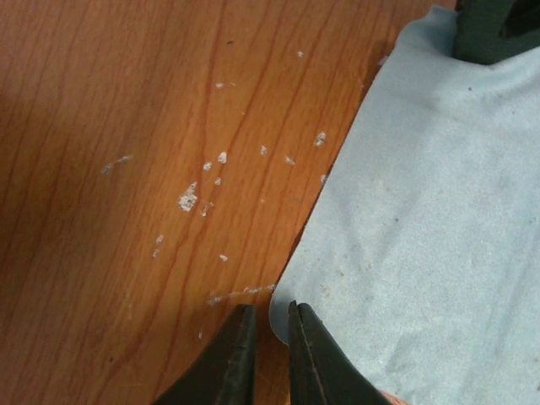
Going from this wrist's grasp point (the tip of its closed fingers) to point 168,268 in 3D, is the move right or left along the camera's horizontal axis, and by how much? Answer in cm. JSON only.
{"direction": "left", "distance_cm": 3.1}

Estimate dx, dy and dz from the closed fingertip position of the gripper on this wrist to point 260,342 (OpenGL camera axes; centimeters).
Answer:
(-0.3, -0.6, -0.2)

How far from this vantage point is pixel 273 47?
0.109 m

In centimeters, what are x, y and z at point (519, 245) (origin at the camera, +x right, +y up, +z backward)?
(7.9, -1.3, -10.2)

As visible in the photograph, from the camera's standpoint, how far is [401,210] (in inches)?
4.05

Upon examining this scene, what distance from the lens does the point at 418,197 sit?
10.4cm

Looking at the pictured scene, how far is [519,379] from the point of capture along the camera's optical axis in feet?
0.318

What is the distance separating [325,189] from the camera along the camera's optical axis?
0.339 feet

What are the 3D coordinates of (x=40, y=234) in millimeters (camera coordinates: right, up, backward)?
(-69, -10, -100)

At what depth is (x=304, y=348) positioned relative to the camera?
6.7 centimetres

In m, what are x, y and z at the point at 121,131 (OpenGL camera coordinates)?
(-0.046, 0.023, -0.105)

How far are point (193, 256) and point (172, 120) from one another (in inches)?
1.73

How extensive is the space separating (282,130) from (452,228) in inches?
2.43

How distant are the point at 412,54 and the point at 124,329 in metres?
0.127

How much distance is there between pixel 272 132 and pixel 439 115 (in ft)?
0.180

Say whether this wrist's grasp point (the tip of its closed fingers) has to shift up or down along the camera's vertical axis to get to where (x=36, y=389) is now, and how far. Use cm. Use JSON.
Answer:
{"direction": "down", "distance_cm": 1.9}

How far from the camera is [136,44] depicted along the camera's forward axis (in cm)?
10.9

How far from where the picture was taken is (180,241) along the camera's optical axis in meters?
0.101

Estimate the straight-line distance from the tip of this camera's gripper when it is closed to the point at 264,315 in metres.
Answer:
0.004

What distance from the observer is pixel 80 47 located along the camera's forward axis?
0.354 feet

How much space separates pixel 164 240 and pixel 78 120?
48mm
